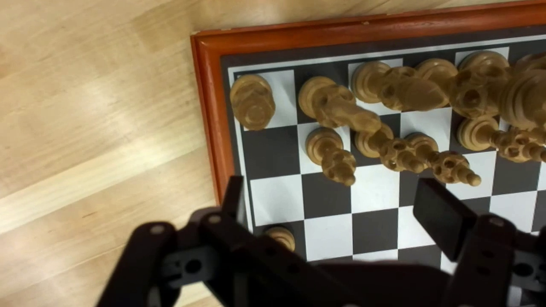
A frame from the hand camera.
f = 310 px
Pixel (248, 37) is 1.6 cm above the table.
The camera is 25.1 cm above the table.
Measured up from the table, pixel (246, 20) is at 0.0 cm.
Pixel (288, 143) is 2.1 cm above the table.
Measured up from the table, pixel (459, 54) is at 2.2 cm.
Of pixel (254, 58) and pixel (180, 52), pixel (254, 58) is higher.
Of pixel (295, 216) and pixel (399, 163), pixel (399, 163) is higher.
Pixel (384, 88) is 7.0 cm above the table.
